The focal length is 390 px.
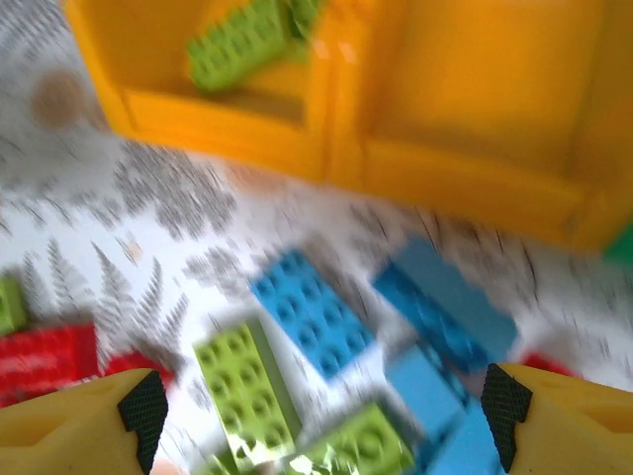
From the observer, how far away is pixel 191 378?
21.3cm

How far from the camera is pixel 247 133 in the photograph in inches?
6.95

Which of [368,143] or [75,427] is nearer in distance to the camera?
[75,427]

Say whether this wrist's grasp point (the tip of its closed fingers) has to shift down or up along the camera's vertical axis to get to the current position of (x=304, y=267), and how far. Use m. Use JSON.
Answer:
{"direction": "up", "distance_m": 0.021}

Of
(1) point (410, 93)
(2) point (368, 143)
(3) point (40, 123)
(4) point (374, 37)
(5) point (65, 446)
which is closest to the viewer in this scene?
(5) point (65, 446)

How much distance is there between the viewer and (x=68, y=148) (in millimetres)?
243

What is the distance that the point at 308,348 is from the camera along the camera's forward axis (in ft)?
0.605

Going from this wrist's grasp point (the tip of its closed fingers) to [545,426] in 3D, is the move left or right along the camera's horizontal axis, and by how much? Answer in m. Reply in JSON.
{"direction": "right", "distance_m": 0.040}

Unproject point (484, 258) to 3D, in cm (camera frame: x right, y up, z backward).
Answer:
(8.4, -1.1, -19.5)

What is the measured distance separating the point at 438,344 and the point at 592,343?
0.075 m

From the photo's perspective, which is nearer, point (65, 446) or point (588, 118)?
point (65, 446)

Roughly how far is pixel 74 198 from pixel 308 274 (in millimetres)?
161

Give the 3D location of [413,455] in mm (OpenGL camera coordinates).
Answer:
(45, -103, -180)

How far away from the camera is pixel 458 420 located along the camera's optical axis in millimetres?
160

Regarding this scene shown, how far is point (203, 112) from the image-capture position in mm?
181

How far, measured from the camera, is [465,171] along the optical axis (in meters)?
0.156

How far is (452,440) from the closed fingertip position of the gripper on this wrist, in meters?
0.099

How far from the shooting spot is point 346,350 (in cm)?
18.2

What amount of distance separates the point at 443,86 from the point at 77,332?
242 mm

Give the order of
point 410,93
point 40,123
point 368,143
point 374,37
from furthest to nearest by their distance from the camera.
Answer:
1. point 40,123
2. point 410,93
3. point 368,143
4. point 374,37

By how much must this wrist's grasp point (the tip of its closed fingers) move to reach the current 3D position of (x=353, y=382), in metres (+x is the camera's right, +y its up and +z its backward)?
(0.016, -0.039, -0.106)

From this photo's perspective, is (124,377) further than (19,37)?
No

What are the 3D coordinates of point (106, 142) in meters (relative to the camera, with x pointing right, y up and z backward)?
(-0.133, 0.059, -0.239)

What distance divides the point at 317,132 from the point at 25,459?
0.442 feet

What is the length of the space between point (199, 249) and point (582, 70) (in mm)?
224

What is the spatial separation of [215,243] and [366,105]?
11.4 cm

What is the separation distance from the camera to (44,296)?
23.4cm
